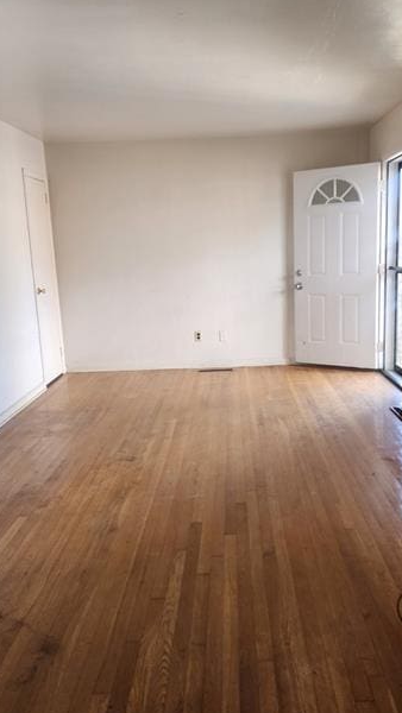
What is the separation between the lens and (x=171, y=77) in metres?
3.58

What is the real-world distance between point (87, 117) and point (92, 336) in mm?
2425

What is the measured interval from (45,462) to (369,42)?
10.4 feet

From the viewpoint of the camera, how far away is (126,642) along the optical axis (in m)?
1.96

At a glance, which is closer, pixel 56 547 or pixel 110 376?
pixel 56 547

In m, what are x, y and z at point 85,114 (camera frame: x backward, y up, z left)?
(-4.55, 1.95, 0.93)

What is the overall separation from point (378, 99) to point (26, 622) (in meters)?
4.35

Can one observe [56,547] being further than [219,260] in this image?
No

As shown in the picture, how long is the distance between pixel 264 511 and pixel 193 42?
97.5 inches

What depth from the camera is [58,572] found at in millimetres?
2421

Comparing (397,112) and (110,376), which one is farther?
(110,376)

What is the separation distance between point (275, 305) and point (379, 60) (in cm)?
301

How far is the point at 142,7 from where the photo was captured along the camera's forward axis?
248 cm

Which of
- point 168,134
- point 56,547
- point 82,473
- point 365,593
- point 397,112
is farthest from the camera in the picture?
point 168,134

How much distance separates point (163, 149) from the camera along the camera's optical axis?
588cm

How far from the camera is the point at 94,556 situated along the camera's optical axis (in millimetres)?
2533

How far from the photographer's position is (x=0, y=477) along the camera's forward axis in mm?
3506

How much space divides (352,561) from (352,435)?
62.2 inches

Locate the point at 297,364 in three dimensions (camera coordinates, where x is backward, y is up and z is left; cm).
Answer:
(-614, -9, -107)

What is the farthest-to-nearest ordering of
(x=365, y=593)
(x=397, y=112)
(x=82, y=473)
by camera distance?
(x=397, y=112), (x=82, y=473), (x=365, y=593)

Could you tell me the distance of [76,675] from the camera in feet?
6.00

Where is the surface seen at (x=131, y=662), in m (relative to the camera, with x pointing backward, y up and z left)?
(-1.87, -1.04, 0.24)

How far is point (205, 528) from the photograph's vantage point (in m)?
2.73
